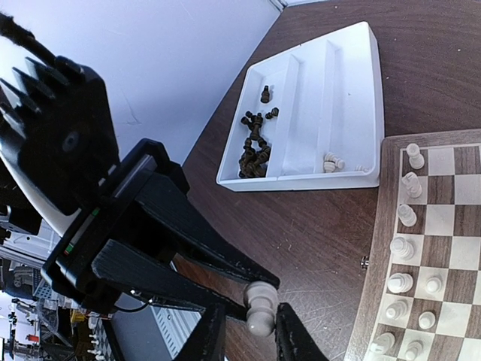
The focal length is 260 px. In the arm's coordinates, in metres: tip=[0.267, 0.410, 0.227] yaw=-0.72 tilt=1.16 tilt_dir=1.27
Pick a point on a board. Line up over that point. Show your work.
Board: at (445, 236)
Where the gripper would land: (253, 315)
Gap right in the picture ≈ 0.083 m
Gap up in the picture ≈ 0.048 m
Picture right, in the arm's axes = (cos(yaw), sin(yaw)) = (cos(-0.72), sin(-0.72)) = (0.752, -0.659)
Picture up, in the arm's axes = (-sin(yaw), cos(yaw)) = (0.659, 0.752)
Move = gap right * picture right + gap up * picture up = 0.083 * (0.752, -0.659) + 0.048 * (0.659, 0.752) = (0.094, -0.019) m
Target = tip + move = (0.267, 0.410) + (0.094, -0.019) = (0.361, 0.391) m
Distance to move = sqrt(0.094^2 + (-0.019)^2) = 0.096 m
Lined up before moving (within 0.02 m)? 0.096 >= 0.02, so no
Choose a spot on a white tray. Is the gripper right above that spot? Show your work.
White tray: at (325, 83)
Where the gripper would land: (253, 315)
Gap right in the picture ≈ 0.010 m
Gap up in the picture ≈ 0.320 m
Picture right, in the arm's axes = (cos(yaw), sin(yaw)) = (cos(-0.72), sin(-0.72)) = (0.752, -0.659)
Picture up, in the arm's axes = (-sin(yaw), cos(yaw)) = (0.659, 0.752)
Move = gap right * picture right + gap up * picture up = 0.010 * (0.752, -0.659) + 0.320 * (0.659, 0.752) = (0.218, 0.234) m
Target = tip + move = (0.267, 0.410) + (0.218, 0.234) = (0.485, 0.644) m
Distance to move = sqrt(0.218^2 + 0.234^2) = 0.320 m
Lined up (within 0.02 m)? 0.320 >= 0.02, so no
